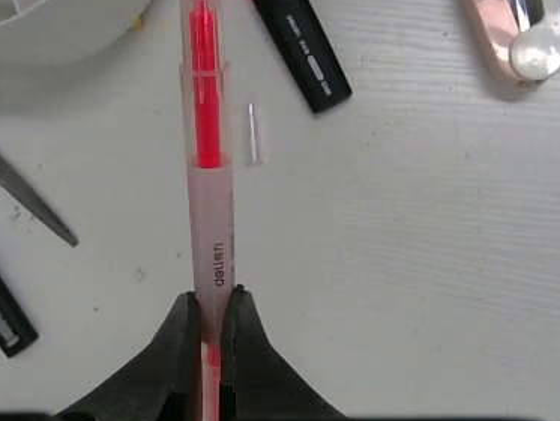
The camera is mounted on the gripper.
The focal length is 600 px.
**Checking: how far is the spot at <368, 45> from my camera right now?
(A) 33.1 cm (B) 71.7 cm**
A

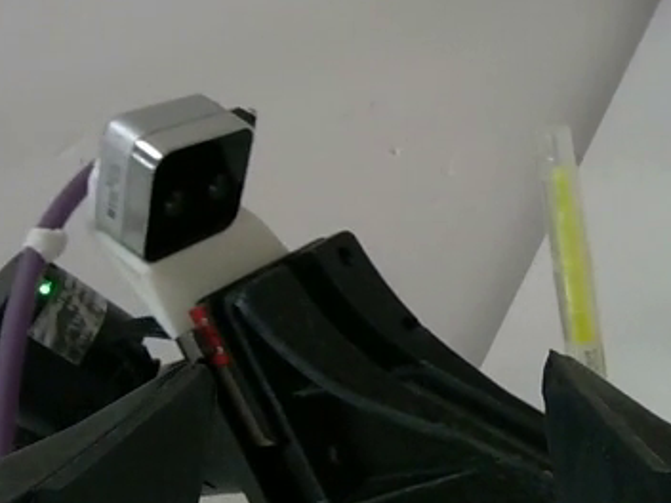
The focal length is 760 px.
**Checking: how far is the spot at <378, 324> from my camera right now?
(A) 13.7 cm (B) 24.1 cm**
B

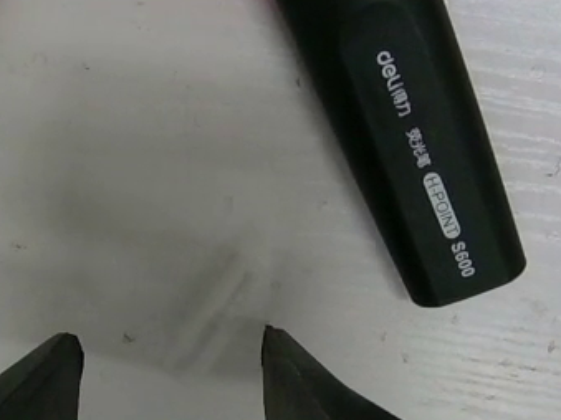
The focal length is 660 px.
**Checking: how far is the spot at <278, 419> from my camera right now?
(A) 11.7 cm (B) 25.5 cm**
A

